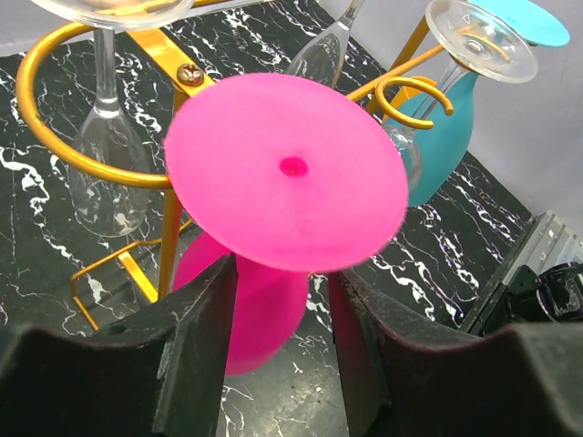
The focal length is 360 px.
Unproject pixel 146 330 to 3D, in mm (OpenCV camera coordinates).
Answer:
(-29, 23, 75)

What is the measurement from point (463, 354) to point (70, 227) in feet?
1.48

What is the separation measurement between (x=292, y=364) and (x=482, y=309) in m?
0.33

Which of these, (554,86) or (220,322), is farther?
(554,86)

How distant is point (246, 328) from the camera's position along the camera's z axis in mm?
168

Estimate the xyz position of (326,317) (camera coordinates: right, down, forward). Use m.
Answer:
(0.054, 0.125, 0.462)

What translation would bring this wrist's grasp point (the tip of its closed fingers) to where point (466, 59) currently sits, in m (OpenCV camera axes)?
(0.095, -0.101, 0.031)

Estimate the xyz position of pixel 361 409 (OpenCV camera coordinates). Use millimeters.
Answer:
(18, 45, 85)

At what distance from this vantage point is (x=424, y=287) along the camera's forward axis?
54.1 centimetres

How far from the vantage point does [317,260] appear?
9.2 cm

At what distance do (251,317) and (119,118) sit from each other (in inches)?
5.54

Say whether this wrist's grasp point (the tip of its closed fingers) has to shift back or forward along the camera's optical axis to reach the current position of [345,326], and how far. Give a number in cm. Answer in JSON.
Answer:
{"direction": "back", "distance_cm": 4.3}

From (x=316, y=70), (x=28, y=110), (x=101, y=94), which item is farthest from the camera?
(x=316, y=70)

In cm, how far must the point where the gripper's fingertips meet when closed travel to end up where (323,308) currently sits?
33.7

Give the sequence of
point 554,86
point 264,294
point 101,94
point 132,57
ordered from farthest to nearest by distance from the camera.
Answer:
point 554,86, point 132,57, point 101,94, point 264,294

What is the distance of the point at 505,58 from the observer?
0.19 meters

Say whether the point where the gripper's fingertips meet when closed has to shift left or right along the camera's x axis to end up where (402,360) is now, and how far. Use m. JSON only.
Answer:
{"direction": "right", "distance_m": 0.020}

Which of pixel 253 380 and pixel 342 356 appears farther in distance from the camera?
pixel 253 380

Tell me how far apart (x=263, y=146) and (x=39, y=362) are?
0.08 meters

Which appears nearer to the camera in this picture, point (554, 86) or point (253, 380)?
point (253, 380)

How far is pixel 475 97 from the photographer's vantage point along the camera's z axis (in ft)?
2.37

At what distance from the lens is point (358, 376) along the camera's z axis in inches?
3.48

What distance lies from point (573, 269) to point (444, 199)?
0.737 ft

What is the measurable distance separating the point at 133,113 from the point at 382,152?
48.4cm

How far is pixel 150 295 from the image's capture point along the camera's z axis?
0.36 metres

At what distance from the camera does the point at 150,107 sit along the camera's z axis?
0.52 meters

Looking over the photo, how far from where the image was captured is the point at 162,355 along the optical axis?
0.212 ft
